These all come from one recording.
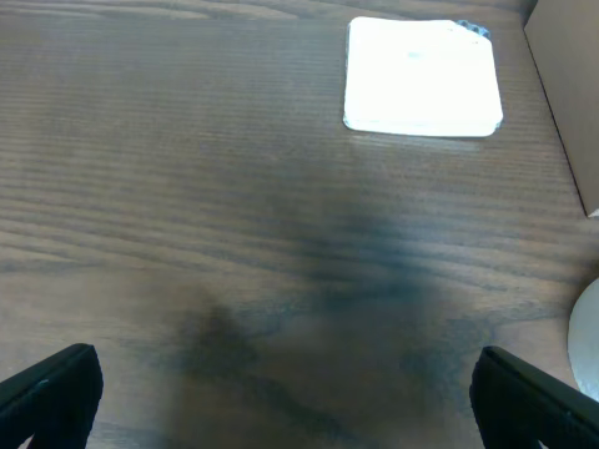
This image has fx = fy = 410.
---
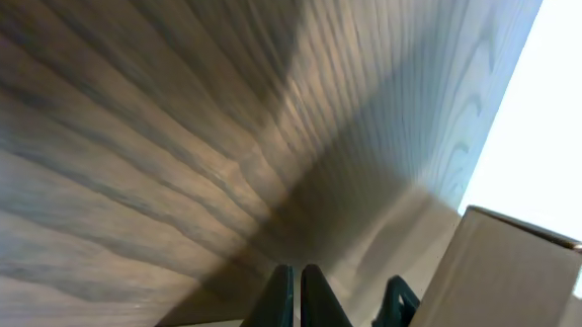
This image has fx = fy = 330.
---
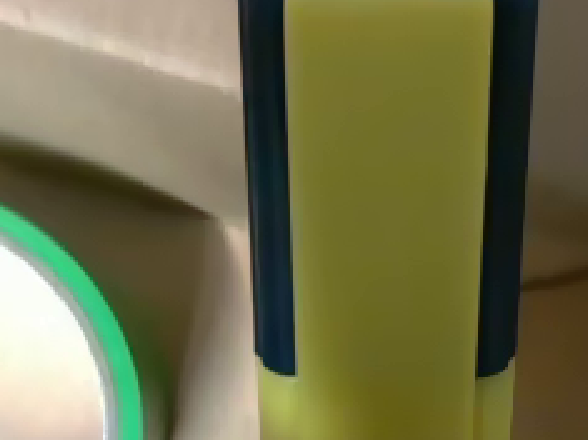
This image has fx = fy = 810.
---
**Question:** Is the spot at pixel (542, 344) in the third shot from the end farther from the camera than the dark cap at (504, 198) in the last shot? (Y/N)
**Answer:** Y

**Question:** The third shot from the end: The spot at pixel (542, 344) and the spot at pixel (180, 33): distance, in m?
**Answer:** 0.268 metres

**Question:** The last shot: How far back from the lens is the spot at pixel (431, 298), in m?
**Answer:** 0.071 metres

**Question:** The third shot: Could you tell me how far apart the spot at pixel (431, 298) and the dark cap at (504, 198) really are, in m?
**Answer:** 0.011 metres

